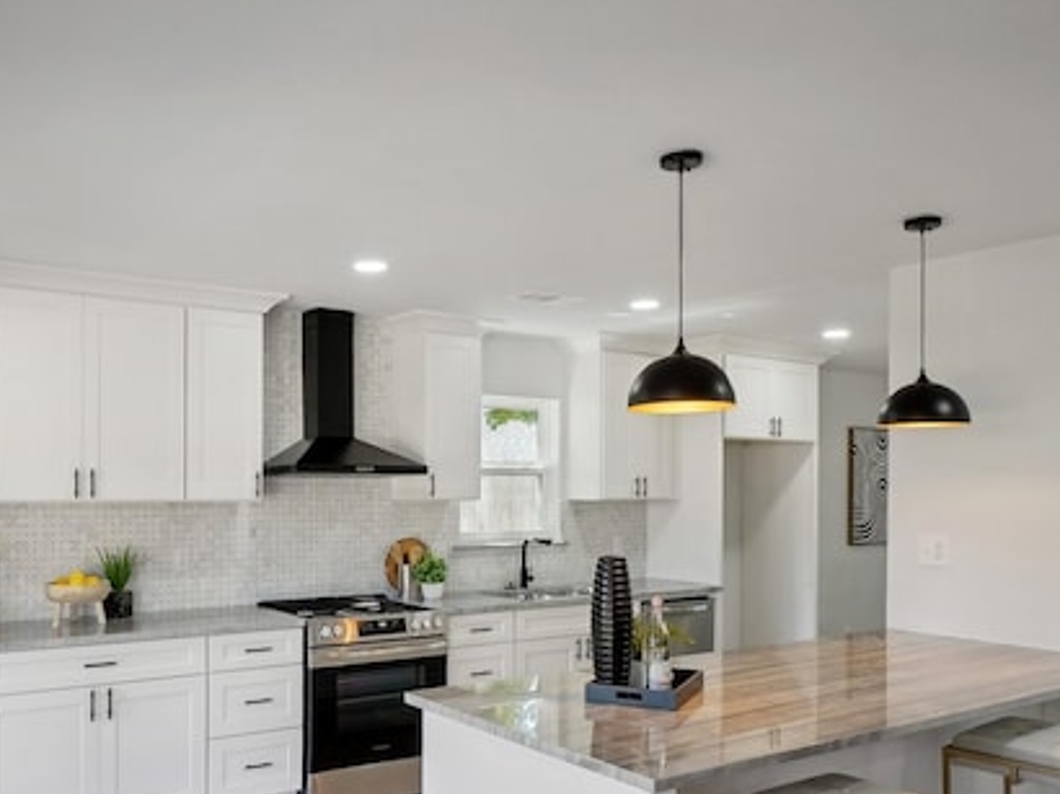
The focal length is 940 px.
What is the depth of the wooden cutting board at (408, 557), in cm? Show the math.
Edge pixels: (424, 540), (387, 583)
Actual size ≈ 31.6 cm
Size in the image = √((424 − 387)² + (583 − 540)²) = 57 px
Distance from the camera = focal length × actual size ÷ size in the image = 940 × 31.6 ÷ 57 = 521.1 cm
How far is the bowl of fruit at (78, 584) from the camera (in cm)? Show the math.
Edge pixels: (46, 587), (110, 587)
Actual size ≈ 27.9 cm
Size in the image = 110 − 46 = 64 px
Distance from the camera = focal length × actual size ÷ size in the image = 940 × 27.9 ÷ 64 = 409.8 cm
